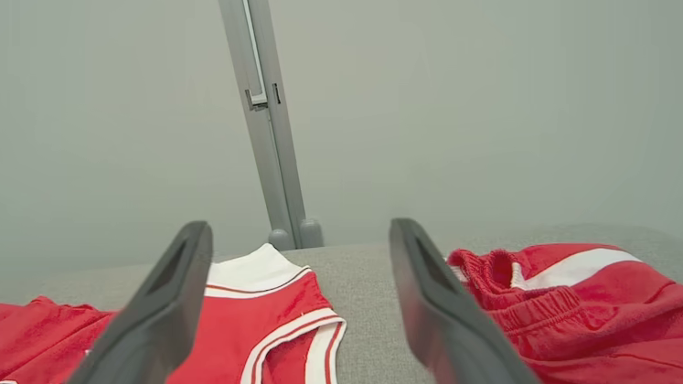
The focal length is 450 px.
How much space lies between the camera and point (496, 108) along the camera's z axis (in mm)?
754

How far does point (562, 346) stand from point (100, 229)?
2.572 feet

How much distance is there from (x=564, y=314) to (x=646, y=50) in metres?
0.633

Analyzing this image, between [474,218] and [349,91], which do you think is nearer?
[349,91]

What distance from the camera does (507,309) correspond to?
0.287 metres

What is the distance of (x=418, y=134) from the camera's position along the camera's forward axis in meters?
0.766

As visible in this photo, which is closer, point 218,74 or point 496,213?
point 218,74

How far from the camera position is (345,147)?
77.2 cm

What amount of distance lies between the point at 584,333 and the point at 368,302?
16.9 cm

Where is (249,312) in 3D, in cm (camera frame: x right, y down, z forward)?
(-7.8, 10.2, 37.2)

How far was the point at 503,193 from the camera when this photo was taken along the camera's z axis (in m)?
0.815

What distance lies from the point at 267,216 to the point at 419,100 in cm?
32.7

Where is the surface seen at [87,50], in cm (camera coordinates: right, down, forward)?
(-40.7, -22.9, 67.5)

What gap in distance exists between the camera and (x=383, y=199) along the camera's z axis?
2.668ft

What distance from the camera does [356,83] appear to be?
72.9 cm

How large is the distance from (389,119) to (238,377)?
1.758 ft

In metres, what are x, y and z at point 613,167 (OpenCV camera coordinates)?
(0.454, -0.041, 0.804)

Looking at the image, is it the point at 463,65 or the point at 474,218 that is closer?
the point at 463,65

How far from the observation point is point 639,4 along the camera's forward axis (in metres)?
0.703

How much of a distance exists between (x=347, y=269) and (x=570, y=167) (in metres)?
0.529

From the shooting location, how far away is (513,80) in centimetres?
73.8
